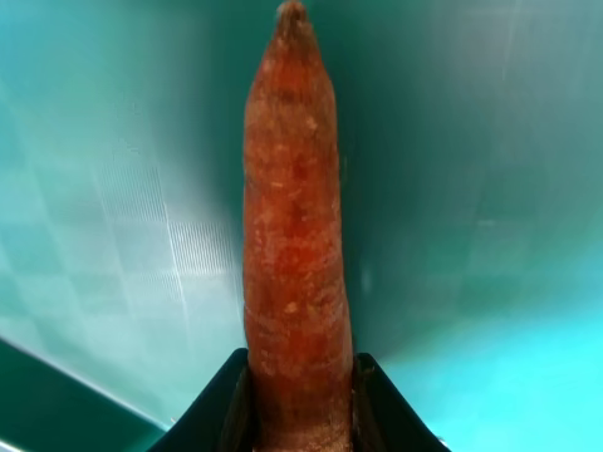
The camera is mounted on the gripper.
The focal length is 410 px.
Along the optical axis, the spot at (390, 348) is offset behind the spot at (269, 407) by 24 millimeters.
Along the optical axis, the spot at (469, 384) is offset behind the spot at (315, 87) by 43 millimeters.
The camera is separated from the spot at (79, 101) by 75 millimeters.
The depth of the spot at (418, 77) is 71 millimeters.
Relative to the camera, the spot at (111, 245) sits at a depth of 89 millimeters.
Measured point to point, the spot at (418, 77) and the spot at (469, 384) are 80 millimeters apart.
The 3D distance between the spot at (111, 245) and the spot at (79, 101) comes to 31 millimeters.
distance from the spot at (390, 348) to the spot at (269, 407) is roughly 37 millimeters
